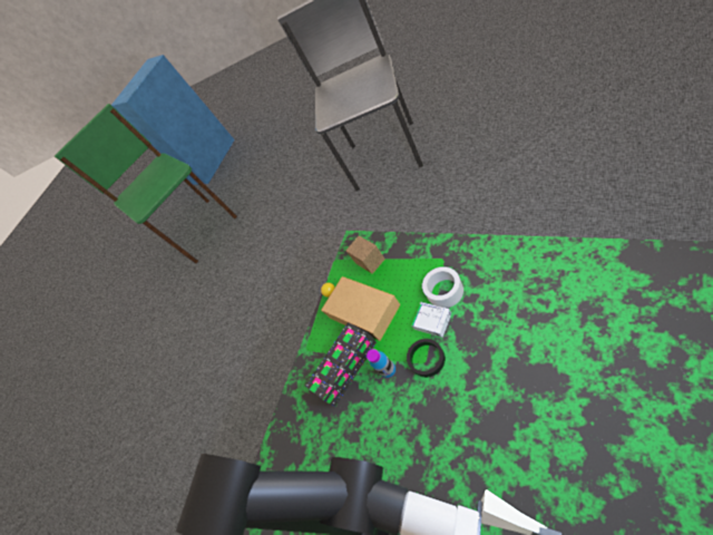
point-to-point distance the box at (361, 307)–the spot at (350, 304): 4 centimeters
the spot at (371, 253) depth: 125 centimeters
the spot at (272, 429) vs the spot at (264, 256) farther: the spot at (264, 256)
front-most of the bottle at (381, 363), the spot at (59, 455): the bottle at (381, 363)
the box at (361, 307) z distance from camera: 118 centimeters
